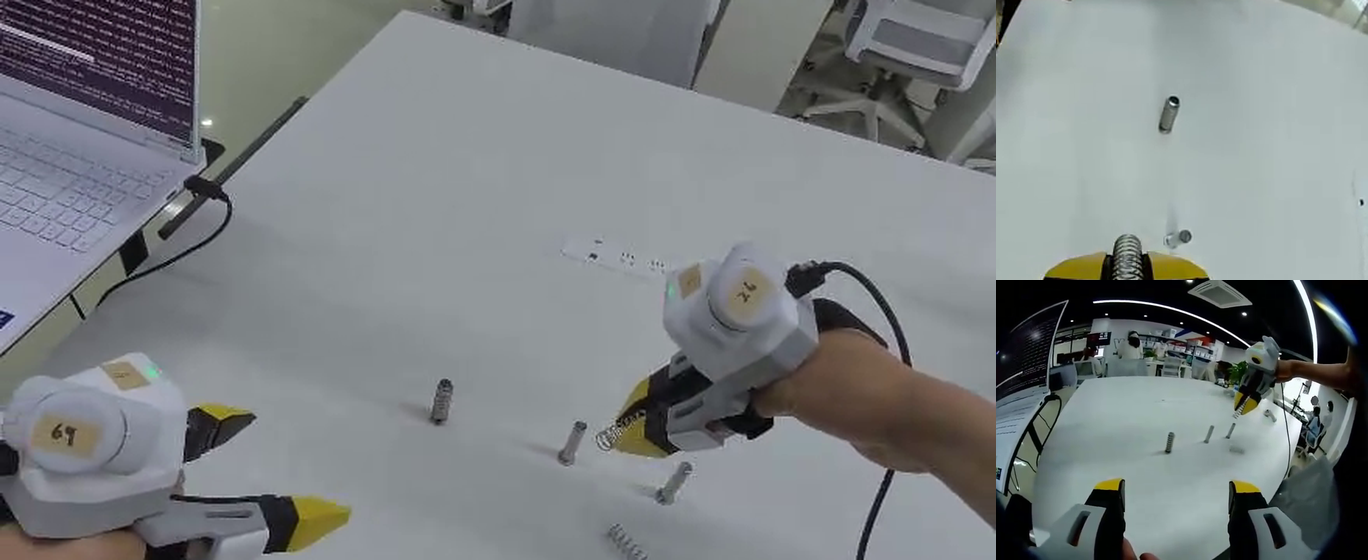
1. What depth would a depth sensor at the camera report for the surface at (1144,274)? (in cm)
9.4
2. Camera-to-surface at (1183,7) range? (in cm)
43.2
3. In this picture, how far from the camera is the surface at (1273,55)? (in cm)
42.3
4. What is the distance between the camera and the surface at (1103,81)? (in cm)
31.8
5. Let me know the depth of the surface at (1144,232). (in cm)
24.7
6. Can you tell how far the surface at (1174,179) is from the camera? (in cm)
28.0
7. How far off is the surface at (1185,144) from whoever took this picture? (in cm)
30.3
